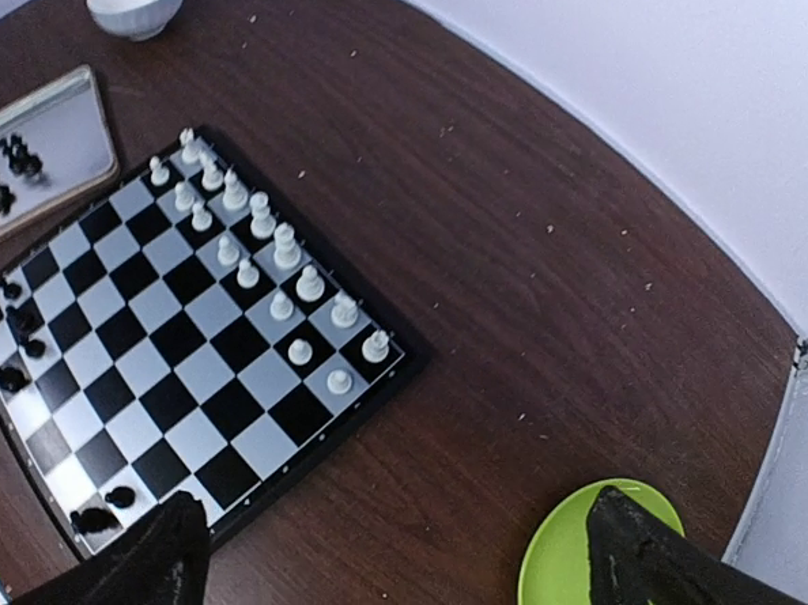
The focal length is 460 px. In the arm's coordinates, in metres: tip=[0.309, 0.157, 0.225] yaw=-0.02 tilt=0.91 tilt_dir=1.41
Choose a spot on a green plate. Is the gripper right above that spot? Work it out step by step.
Green plate: at (562, 559)
Spot straight below the gripper: (344, 507)
Gap right in the picture ≈ 0.154 m
Gap up in the picture ≈ -0.049 m
Picture right, in the arm's axes = (cos(yaw), sin(yaw)) = (cos(-0.02), sin(-0.02)) = (1.000, -0.020)
Picture up, in the arm's axes = (-sin(yaw), cos(yaw)) = (0.020, 1.000)
Move = gap right · picture right + gap up · picture up = 0.154 · (1.000, -0.020) + (-0.049) · (0.020, 1.000) = (0.153, -0.052) m
Target = tip + move = (0.309, 0.157) + (0.153, -0.052) = (0.462, 0.105) m
Length of the move = √(0.153² + (-0.052)²) = 0.162 m
Lined up (within 0.02 m)? 0.162 ≥ 0.02, so no
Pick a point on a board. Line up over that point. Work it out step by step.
Board: at (181, 339)
Spot straight below the gripper: (344, 507)
Gap right in the picture ≈ -0.115 m
Gap up in the picture ≈ 0.106 m
Picture right, in the arm's axes = (cos(yaw), sin(yaw)) = (cos(-0.02), sin(-0.02)) = (1.000, -0.020)
Picture up, in the arm's axes = (-sin(yaw), cos(yaw)) = (0.020, 1.000)
Move = gap right · picture right + gap up · picture up = -0.115 · (1.000, -0.020) + 0.106 · (0.020, 1.000) = (-0.113, 0.108) m
Target = tip + move = (0.309, 0.157) + (-0.113, 0.108) = (0.196, 0.265) m
Length of the move = √((-0.113)² + 0.108²) = 0.156 m
Lined up before the move (within 0.02 m)? 0.156 ≥ 0.02, so no
